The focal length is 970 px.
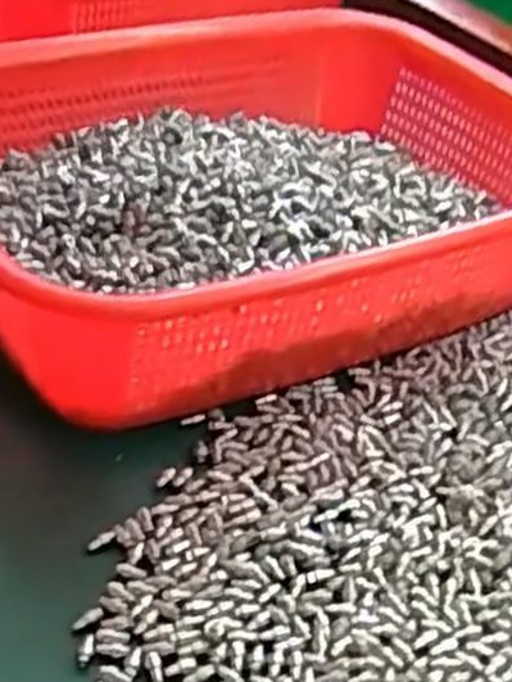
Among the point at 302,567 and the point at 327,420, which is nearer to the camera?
the point at 302,567

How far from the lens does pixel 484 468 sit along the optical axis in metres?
0.368

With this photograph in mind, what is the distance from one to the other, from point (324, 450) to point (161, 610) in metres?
0.101

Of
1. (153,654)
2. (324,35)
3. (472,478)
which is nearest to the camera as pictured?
(153,654)

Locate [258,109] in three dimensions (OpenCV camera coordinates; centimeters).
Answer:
(0.1, -12.3, 54.6)

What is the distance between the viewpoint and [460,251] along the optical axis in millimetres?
382

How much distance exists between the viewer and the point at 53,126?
479 mm

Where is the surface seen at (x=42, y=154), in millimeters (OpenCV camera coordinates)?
(-99, -85, 462)

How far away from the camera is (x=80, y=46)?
0.476m

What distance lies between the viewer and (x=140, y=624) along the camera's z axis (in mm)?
291

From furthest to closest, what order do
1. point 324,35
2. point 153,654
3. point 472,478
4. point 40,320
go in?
point 324,35, point 472,478, point 40,320, point 153,654

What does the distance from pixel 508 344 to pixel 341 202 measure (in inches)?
3.87

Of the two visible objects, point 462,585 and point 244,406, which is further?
point 244,406

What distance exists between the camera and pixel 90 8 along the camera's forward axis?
1.870 feet

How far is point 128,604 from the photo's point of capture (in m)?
0.296

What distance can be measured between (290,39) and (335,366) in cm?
21.2

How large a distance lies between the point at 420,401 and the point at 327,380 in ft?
0.126

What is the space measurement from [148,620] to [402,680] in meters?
0.081

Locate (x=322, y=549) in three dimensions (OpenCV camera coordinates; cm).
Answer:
(2.3, 7.1, 32.5)

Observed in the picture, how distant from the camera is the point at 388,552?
1.068ft

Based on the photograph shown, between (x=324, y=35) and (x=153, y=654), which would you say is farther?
(x=324, y=35)

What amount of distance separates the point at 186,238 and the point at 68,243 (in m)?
0.049

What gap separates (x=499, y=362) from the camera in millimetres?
420
